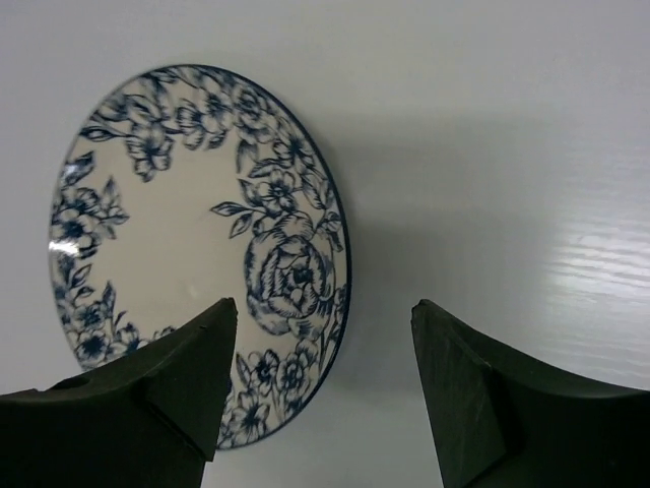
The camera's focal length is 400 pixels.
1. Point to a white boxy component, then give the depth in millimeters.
no white boxy component in view
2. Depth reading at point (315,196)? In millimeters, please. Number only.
201
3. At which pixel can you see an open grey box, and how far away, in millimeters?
not in view
